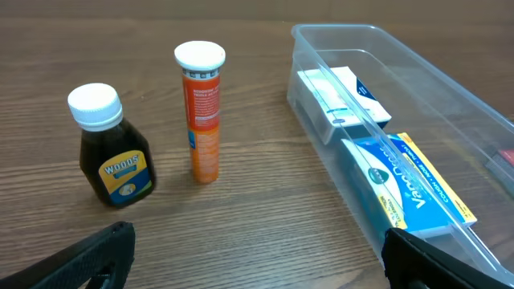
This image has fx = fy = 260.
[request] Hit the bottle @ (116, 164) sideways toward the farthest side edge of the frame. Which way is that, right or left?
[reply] right
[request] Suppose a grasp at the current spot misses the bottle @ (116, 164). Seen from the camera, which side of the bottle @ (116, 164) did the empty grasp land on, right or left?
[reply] right
